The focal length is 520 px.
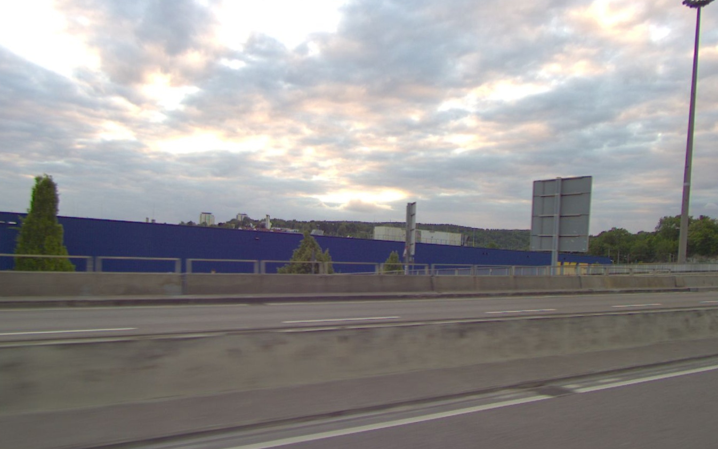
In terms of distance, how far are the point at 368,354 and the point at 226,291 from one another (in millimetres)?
9514

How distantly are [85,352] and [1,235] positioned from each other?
1865 inches

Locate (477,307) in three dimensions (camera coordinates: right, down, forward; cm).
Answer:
(347, 237, 1572)

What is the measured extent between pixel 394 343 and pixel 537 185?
24029 mm

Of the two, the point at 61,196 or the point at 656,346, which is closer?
the point at 656,346

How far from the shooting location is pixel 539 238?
92.5 feet

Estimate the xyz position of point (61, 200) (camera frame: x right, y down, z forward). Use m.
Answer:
(-25.01, -1.95, 42.67)

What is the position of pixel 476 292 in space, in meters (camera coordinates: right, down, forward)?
(4.38, 2.49, 20.03)

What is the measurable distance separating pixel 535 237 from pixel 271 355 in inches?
985

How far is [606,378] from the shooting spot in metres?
7.32

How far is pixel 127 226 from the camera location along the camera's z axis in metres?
49.5

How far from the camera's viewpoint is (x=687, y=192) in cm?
6516

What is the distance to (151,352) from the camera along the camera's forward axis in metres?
4.76

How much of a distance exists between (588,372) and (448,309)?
24.6ft

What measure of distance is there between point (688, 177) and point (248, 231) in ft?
169

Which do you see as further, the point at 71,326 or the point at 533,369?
the point at 71,326

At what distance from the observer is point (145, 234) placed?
50694 millimetres

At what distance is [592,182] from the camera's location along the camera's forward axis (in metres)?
26.3

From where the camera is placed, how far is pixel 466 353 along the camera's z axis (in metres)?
7.09

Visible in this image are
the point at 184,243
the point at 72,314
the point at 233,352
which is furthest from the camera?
the point at 184,243

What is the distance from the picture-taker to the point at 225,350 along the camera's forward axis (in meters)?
5.21

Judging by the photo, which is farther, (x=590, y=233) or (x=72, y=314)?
(x=590, y=233)

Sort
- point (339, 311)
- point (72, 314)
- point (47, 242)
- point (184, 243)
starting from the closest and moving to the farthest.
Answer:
point (72, 314), point (339, 311), point (47, 242), point (184, 243)
